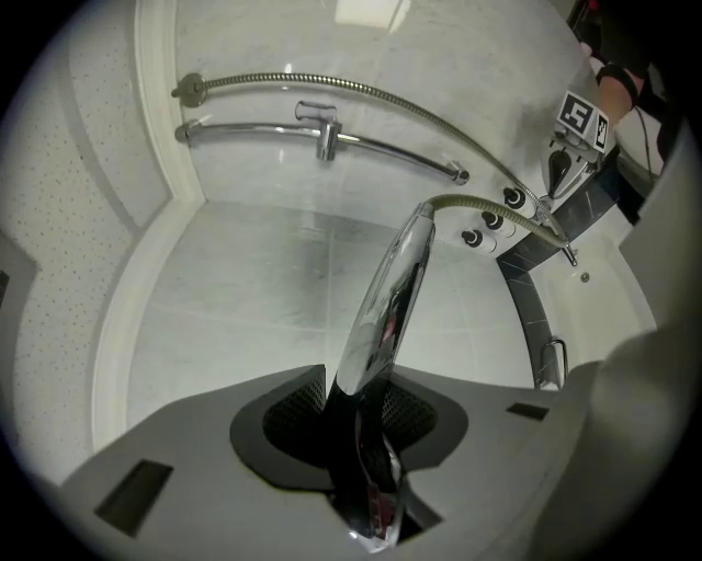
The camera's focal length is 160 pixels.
Where in the image can you see any holder?
Answer: x=324, y=137
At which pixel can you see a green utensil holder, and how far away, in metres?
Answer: I can't see the green utensil holder here.
